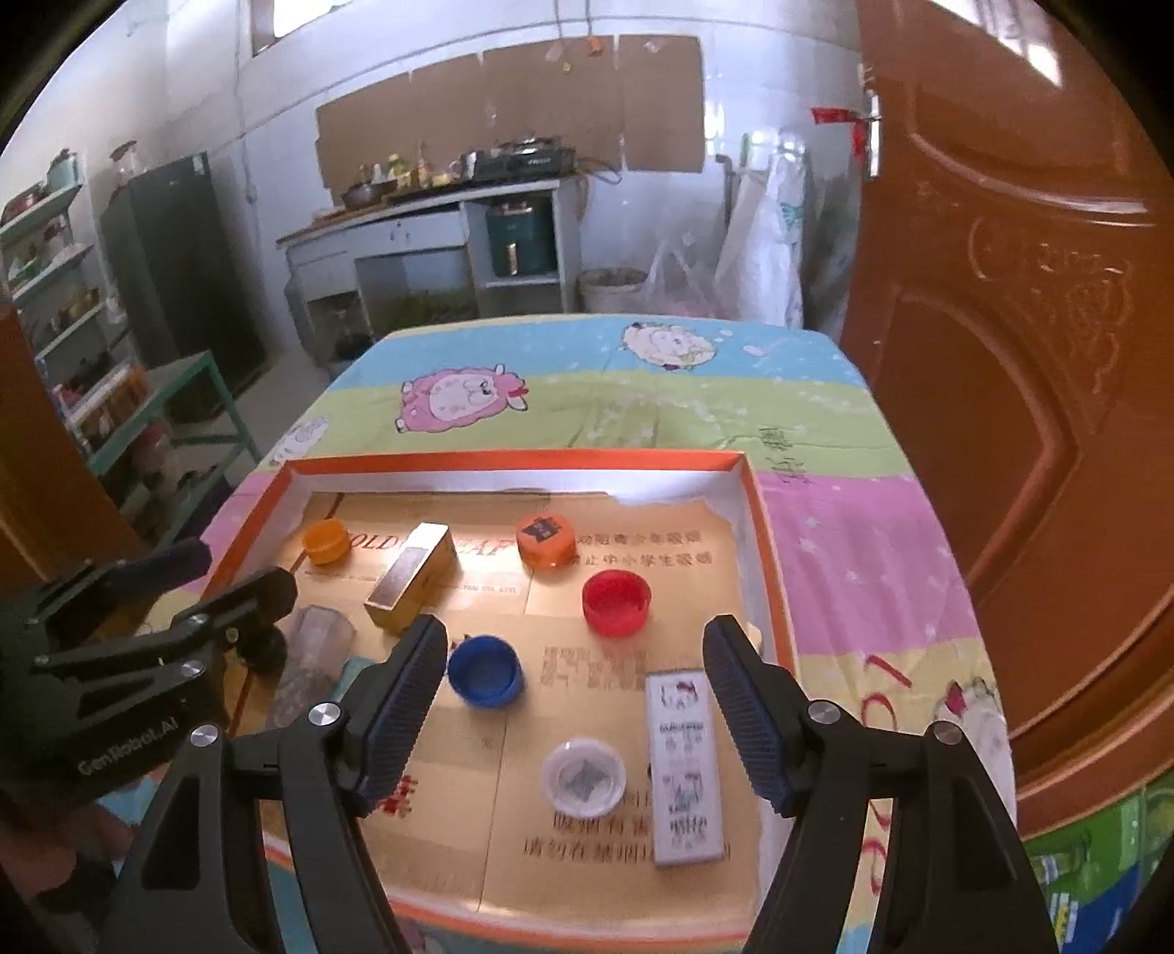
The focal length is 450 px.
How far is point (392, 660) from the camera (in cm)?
9.4
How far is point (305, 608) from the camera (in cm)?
21.1
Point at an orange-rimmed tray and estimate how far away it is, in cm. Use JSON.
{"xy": [756, 507], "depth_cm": 21.0}
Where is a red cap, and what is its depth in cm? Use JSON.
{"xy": [617, 604], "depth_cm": 20.1}
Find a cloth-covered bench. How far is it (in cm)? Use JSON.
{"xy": [844, 412], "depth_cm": 32.2}
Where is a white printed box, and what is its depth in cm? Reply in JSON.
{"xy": [684, 767], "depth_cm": 14.1}
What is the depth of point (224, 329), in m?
1.852
